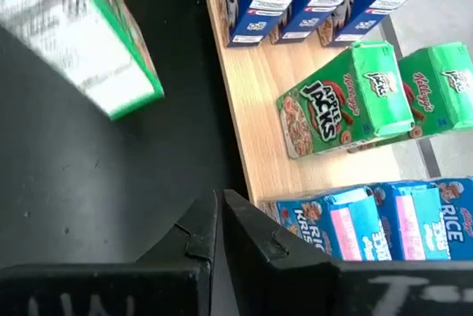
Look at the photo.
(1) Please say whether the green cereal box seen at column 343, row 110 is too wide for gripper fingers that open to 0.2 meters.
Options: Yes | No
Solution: No
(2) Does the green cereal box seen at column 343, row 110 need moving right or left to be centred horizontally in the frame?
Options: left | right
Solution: left
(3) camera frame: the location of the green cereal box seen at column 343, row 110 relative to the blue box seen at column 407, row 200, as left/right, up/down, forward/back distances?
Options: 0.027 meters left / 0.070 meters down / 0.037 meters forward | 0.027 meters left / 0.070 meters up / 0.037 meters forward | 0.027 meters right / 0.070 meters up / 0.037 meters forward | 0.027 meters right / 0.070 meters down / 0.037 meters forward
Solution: 0.027 meters left / 0.070 meters up / 0.037 meters forward
